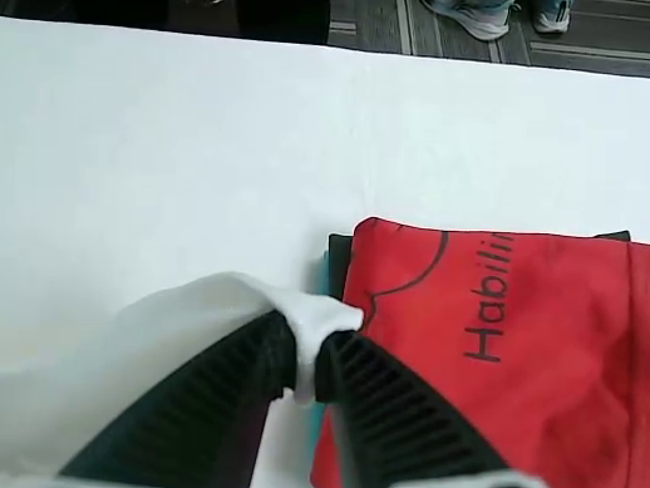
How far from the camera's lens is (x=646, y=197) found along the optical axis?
39.2 centimetres

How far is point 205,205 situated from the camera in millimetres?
355

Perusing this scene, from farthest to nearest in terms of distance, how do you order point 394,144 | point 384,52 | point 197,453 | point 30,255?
point 384,52, point 394,144, point 30,255, point 197,453

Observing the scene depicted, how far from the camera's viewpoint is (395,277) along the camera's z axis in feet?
0.933

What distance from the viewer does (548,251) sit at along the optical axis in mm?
294

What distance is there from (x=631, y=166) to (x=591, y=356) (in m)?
0.202

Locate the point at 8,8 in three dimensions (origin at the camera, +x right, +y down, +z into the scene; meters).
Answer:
(-0.720, -0.536, 1.297)

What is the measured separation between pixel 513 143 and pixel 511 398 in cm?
20.9

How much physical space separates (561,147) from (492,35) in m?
1.140

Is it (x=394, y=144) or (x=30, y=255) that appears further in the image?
(x=394, y=144)

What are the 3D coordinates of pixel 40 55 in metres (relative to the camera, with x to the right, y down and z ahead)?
(-0.195, -0.129, 0.393)

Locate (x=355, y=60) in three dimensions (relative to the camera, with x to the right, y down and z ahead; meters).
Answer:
(0.023, -0.136, 0.422)

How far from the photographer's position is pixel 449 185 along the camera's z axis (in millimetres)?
381

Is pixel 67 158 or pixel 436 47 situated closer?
pixel 67 158

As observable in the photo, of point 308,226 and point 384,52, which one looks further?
point 384,52

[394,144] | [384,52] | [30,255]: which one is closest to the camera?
[30,255]

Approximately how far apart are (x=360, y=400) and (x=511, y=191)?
31.2 centimetres

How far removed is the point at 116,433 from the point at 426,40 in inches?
57.61

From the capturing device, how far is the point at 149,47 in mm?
407

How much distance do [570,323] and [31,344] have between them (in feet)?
0.910

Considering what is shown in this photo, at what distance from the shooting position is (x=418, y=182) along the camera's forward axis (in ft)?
1.245

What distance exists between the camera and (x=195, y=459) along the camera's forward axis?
0.289 ft

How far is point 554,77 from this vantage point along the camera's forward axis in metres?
0.435
